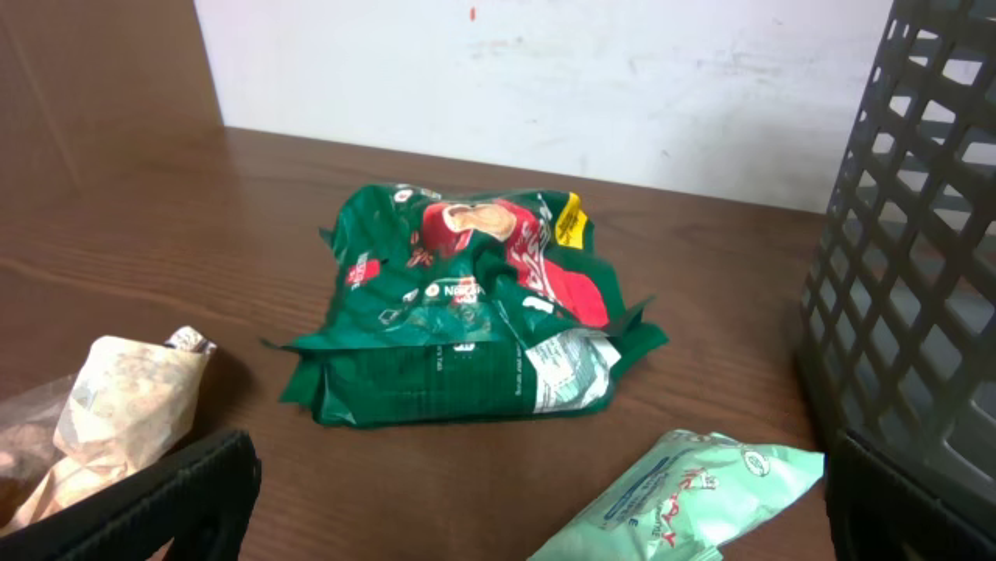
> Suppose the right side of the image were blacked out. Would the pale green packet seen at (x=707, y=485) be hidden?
Yes
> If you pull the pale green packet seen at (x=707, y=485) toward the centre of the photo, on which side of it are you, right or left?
Left
